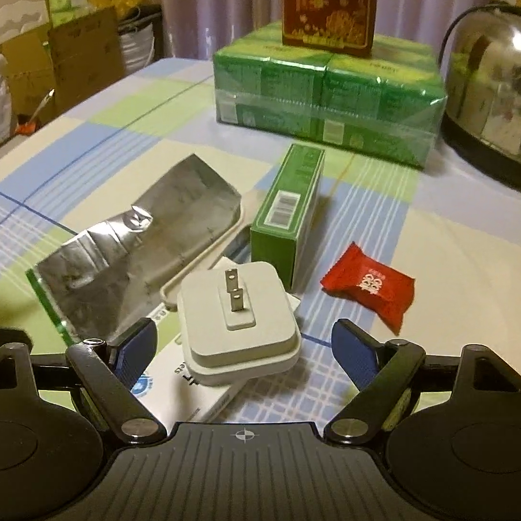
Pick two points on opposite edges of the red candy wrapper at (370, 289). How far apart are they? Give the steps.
Actual size ≈ 3.3 cm
Edge pixels: (361, 305), (385, 265)
Size in pixels = √((385 - 361)² + (305 - 265)²) = 47 px
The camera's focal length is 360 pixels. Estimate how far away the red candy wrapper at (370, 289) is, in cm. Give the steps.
Distance from the camera = focal length · actual size / size in pixels = 360 · 3.3 / 47 = 25.3 cm
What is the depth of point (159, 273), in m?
0.230
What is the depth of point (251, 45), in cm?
39.2
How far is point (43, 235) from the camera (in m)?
0.304
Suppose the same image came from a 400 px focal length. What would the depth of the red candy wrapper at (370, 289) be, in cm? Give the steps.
Distance from the camera = focal length · actual size / size in pixels = 400 · 3.3 / 47 = 28.1 cm
